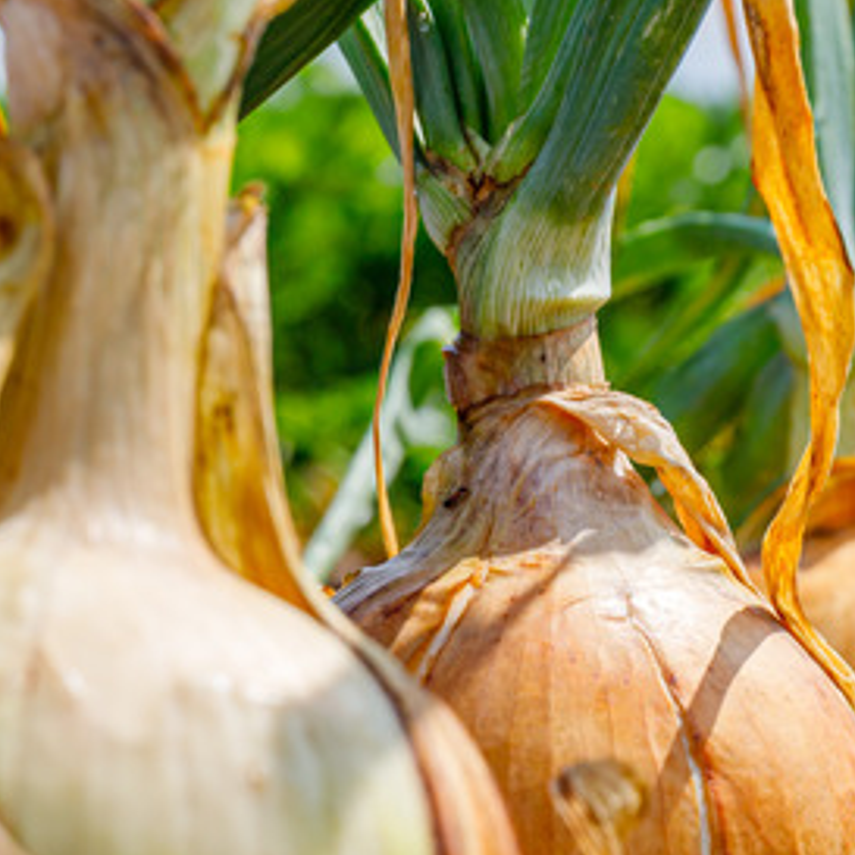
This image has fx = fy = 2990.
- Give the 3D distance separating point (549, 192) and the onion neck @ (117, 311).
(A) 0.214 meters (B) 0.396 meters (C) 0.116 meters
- (C)
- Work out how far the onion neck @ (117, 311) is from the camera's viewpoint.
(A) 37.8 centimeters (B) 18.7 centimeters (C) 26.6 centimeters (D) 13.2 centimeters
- (A)
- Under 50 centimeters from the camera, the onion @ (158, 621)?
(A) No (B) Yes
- (B)
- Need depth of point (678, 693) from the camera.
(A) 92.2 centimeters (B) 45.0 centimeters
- (B)
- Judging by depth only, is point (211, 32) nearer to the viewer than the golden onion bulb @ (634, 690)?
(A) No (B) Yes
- (B)
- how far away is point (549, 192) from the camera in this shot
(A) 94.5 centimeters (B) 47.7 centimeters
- (B)
